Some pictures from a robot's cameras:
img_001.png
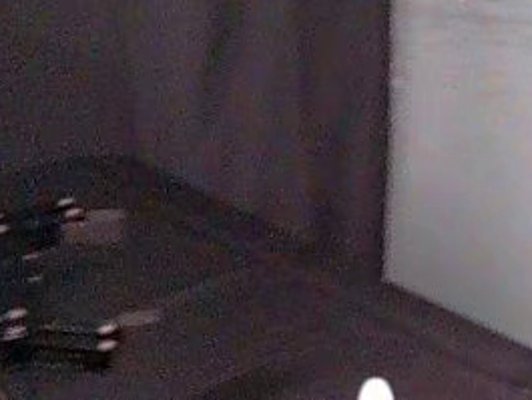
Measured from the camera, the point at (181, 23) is 88.1 centimeters away.
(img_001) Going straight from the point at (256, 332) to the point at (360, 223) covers 44.2 centimeters.
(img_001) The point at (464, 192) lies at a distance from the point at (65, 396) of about 56.5 centimeters.
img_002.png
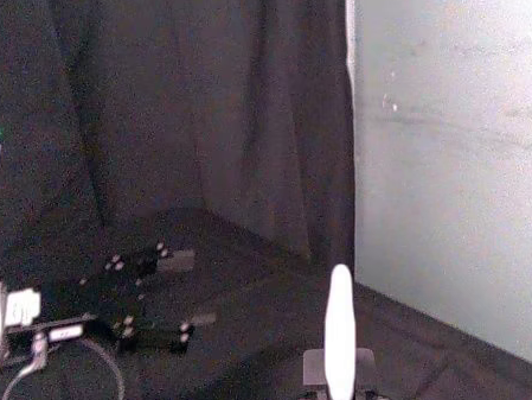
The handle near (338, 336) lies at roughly 14.6 centimeters from the camera.
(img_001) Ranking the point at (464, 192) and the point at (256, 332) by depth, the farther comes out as the point at (464, 192).
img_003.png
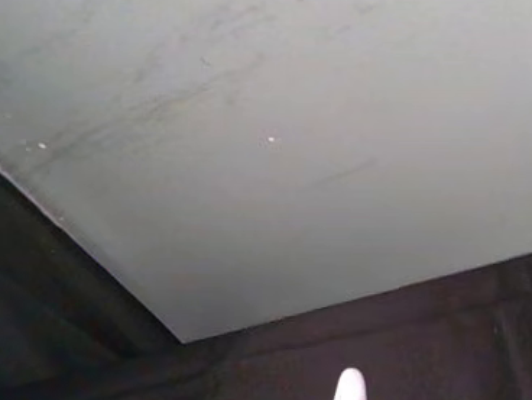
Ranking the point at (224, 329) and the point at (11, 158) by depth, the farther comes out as the point at (224, 329).
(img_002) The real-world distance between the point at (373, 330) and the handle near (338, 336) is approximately 39.6 centimeters.
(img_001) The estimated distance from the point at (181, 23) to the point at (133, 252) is 30.8 centimeters.
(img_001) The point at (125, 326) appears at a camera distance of 39.5 centimeters.
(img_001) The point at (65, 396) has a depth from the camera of 50.2 centimeters.
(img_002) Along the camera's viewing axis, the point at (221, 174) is 91.6 centimeters out.
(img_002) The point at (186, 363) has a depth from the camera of 49.2 centimeters.
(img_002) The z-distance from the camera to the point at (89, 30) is 72.9 centimeters.
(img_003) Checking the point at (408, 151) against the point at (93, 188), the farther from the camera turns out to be the point at (93, 188).
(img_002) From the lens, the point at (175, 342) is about 37.3 centimeters away.
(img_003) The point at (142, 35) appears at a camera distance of 71.6 centimeters.
